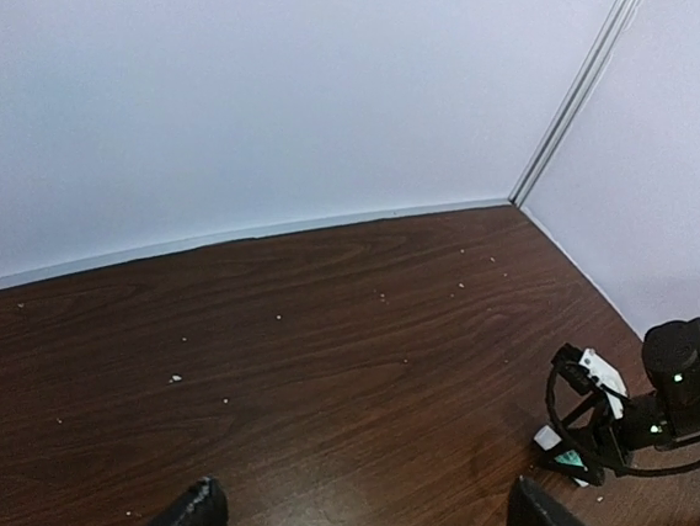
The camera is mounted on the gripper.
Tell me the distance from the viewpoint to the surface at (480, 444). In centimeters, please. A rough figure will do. approx. 41 centimeters
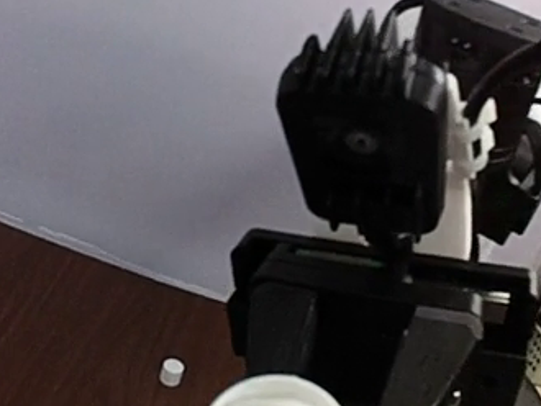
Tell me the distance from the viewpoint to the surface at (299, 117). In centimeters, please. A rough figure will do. approx. 12 centimeters
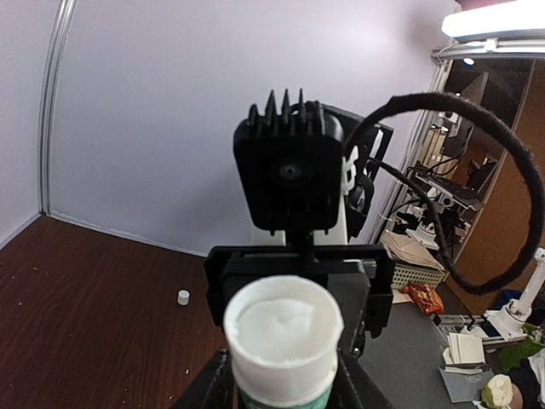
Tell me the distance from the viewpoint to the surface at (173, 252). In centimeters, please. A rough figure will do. approx. 72 centimeters
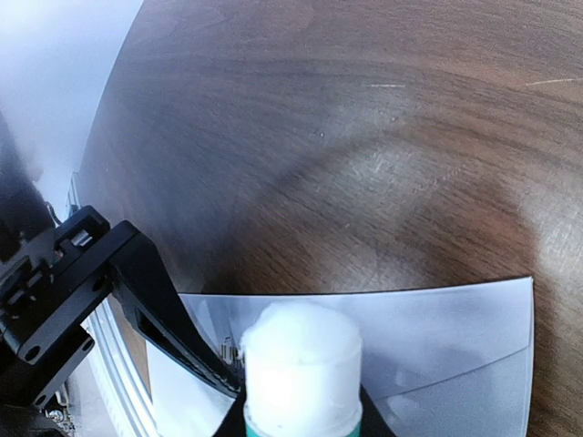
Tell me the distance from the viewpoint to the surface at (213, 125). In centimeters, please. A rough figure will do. approx. 16 centimeters
